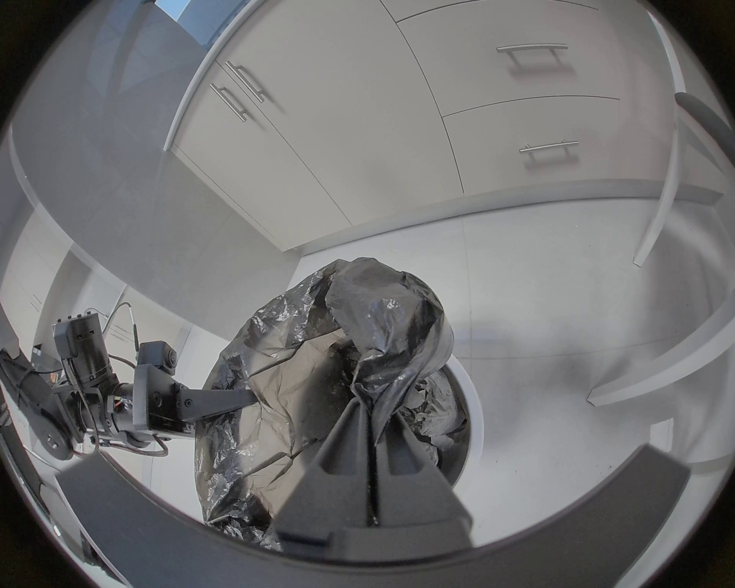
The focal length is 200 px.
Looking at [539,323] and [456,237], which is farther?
[456,237]

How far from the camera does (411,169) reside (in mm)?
455

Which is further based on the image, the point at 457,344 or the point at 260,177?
the point at 260,177

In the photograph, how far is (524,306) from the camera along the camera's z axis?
370 millimetres

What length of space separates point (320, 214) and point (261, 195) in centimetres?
23.0

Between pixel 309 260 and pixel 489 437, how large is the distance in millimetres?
936

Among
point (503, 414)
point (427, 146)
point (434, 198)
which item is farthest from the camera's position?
point (434, 198)

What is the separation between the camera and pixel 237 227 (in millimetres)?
694

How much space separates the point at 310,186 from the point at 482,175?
49.2cm

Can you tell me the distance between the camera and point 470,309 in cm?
43.6

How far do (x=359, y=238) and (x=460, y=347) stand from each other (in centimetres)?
58.5

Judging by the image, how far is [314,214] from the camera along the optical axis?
659 mm

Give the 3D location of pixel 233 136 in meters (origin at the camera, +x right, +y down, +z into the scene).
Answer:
(-0.395, -0.464, 0.406)

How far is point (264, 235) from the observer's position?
796 mm

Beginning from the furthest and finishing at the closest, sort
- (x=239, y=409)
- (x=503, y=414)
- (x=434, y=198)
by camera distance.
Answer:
(x=434, y=198), (x=503, y=414), (x=239, y=409)

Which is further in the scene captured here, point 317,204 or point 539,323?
point 317,204

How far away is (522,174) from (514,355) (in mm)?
439

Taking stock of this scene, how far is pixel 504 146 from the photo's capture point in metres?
0.332

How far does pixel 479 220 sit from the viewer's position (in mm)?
553

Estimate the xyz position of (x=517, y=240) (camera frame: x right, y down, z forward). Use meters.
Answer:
(0.410, -0.149, 0.453)

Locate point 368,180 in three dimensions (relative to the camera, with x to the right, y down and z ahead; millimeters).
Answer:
(0, -323, 510)

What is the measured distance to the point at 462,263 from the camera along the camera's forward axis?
511 millimetres

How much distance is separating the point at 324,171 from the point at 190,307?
0.621 metres
